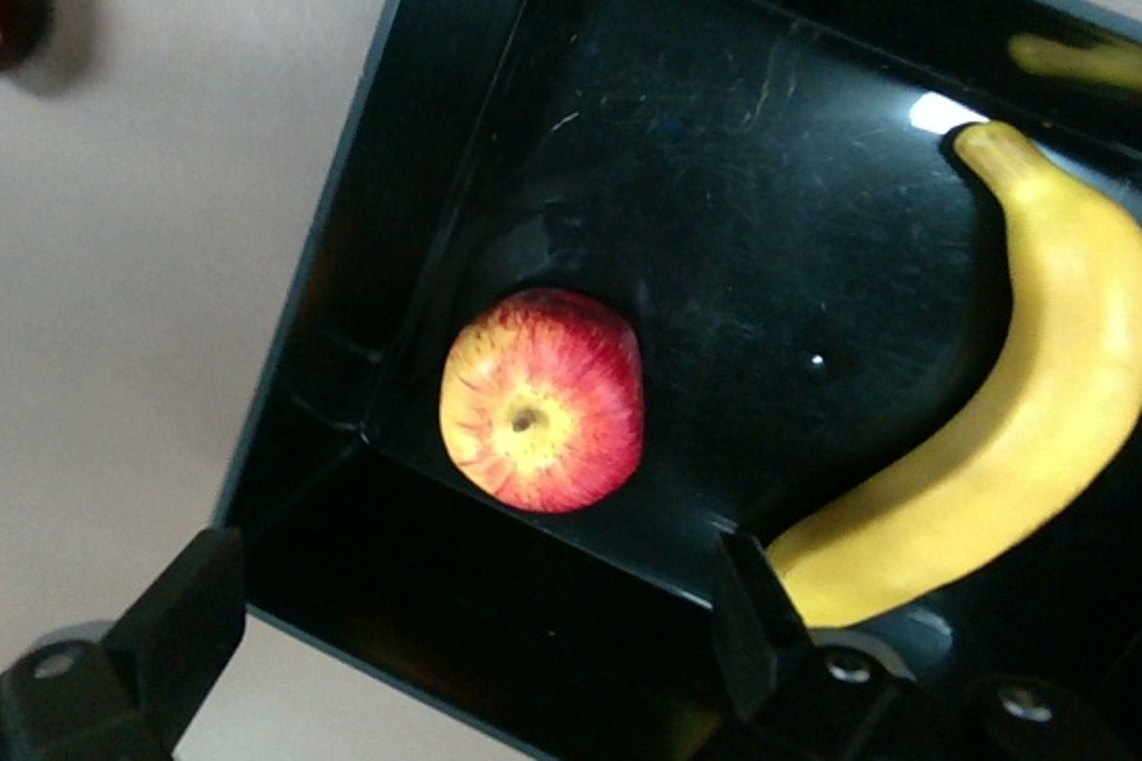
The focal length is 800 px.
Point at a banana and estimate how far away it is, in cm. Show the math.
Position in the image: (1037, 432)
Edges: (897, 608), (1087, 187)
Apparent size = √((1087 − 897)² + (608 − 187)²) = 462 px
True size ≈ 14.8 cm
Depth = focal length × true size / apparent size = 800 × 14.8 / 462 = 25.6 cm
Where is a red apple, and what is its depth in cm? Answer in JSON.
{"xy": [543, 427], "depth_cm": 24.8}
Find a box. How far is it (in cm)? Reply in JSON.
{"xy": [359, 184], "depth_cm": 21.9}
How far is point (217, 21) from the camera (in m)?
0.31
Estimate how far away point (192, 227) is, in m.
0.33
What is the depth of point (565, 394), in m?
0.24
